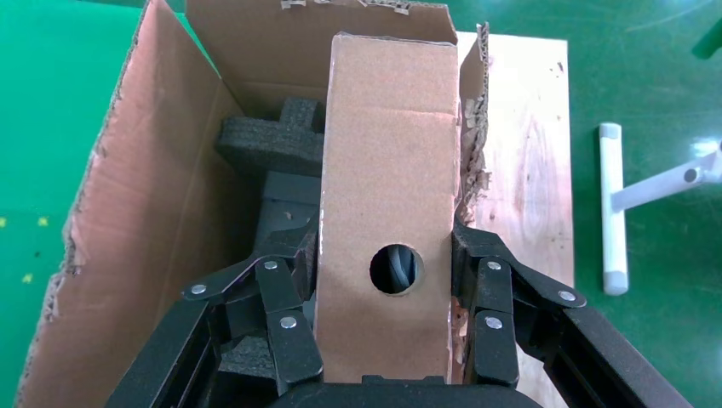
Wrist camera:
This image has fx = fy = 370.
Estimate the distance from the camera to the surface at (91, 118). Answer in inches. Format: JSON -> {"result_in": 19.8}
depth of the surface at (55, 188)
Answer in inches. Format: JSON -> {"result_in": 19.2}
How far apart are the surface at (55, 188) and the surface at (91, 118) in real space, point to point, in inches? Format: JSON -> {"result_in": 4.1}
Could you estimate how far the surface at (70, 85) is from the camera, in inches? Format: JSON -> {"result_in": 20.1}
